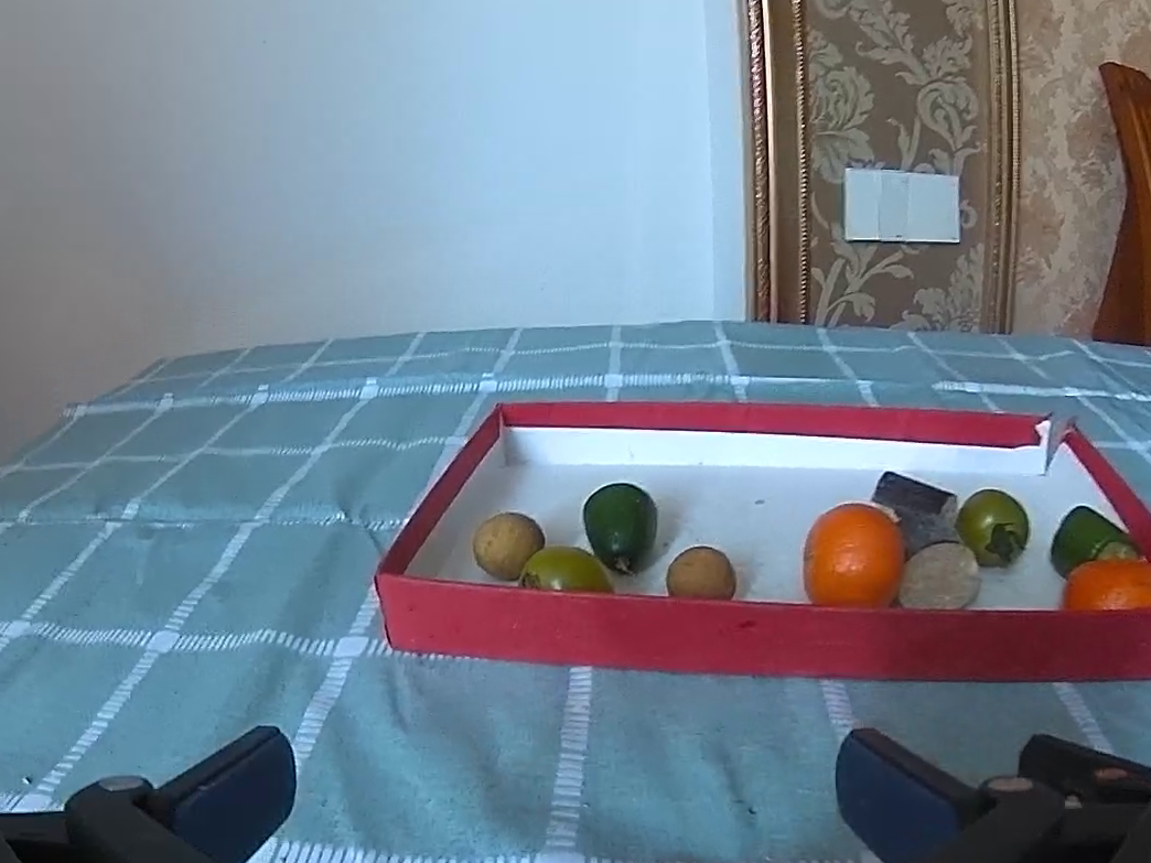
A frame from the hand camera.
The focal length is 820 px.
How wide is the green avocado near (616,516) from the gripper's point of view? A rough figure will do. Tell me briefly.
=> Around 30 millimeters, I'd say.
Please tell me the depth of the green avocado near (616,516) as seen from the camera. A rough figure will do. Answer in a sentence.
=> I'd estimate 337 millimeters.
